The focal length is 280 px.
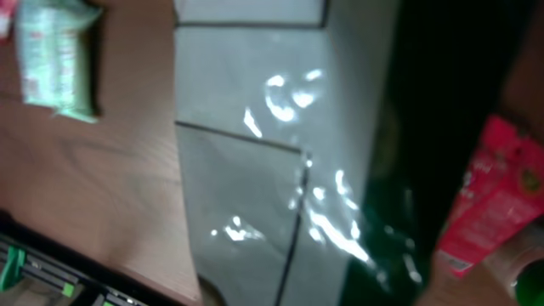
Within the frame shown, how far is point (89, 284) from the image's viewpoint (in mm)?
394

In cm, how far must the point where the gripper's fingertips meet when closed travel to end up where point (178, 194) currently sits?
27.2

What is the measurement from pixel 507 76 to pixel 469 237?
159 mm

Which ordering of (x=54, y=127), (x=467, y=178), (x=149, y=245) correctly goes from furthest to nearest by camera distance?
(x=149, y=245), (x=54, y=127), (x=467, y=178)

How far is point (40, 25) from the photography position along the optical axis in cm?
26.1

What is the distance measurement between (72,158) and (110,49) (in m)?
0.151

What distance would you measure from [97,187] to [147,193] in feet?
0.228

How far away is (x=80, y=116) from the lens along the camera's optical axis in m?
0.306

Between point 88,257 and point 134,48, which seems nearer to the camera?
point 134,48

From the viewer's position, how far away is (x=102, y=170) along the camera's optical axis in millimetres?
344

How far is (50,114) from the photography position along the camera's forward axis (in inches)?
12.84

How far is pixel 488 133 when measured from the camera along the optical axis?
0.244m

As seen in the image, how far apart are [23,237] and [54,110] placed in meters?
0.213

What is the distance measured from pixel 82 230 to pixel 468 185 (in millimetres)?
474

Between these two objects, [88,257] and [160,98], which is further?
[88,257]

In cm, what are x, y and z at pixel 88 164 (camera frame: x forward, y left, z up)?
(34.4, 22.7, -1.6)

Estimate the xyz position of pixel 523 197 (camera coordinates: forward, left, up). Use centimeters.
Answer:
(25.4, -23.6, -4.3)

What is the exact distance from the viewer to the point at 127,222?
36.9 cm

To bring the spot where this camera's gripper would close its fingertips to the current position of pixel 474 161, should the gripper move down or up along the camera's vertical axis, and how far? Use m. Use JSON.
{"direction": "up", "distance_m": 0.027}

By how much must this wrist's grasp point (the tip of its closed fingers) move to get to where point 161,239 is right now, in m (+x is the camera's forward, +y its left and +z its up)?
(0.276, 0.145, -0.083)

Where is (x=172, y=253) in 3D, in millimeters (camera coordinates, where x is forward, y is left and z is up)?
(378, 134, -140)

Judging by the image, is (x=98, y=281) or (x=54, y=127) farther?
(x=98, y=281)

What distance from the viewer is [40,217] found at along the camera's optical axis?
0.387m

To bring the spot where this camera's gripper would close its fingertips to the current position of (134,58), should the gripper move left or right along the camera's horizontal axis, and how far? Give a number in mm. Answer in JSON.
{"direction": "left", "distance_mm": 142}

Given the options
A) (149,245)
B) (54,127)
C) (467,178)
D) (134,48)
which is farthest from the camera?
(149,245)

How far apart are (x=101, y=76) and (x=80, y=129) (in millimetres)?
76

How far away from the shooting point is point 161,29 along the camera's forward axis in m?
0.276
